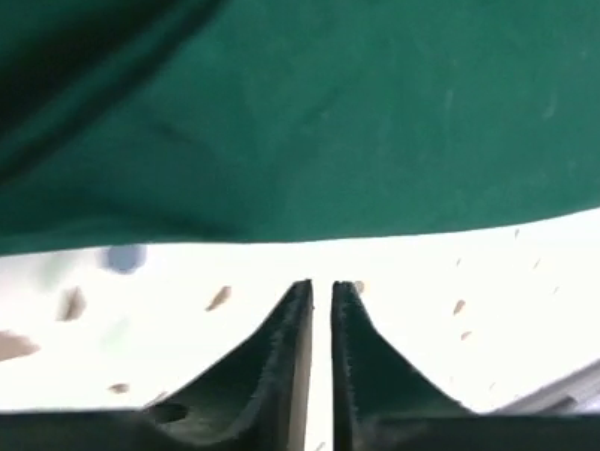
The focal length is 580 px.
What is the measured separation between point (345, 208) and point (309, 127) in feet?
0.115

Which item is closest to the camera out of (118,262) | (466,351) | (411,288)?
(118,262)

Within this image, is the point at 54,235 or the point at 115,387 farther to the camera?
the point at 115,387

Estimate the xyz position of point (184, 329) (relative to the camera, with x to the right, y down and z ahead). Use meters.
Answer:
(-0.041, 0.037, 0.216)

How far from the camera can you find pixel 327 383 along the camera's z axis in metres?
0.085

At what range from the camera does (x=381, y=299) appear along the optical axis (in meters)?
0.292

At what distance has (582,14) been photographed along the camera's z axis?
21.2cm

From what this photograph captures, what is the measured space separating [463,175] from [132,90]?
124 mm

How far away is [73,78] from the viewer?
5.44 inches

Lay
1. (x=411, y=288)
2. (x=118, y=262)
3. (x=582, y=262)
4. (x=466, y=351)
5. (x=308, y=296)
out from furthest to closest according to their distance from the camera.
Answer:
(x=582, y=262)
(x=466, y=351)
(x=411, y=288)
(x=118, y=262)
(x=308, y=296)

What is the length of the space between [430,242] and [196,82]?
175 millimetres

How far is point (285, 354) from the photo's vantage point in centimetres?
9.6

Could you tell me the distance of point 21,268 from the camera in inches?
6.41

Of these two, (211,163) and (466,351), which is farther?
(466,351)

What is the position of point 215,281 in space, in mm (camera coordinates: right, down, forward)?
(-29, 20, 212)

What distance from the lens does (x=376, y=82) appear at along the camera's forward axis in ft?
0.566

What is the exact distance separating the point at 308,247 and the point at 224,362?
0.456 feet

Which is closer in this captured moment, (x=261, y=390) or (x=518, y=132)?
(x=261, y=390)

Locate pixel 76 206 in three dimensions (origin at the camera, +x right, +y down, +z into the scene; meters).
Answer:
(-0.056, -0.005, 0.153)

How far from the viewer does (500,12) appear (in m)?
0.186

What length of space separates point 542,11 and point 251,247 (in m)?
0.135

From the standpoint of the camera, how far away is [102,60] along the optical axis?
13.9 cm
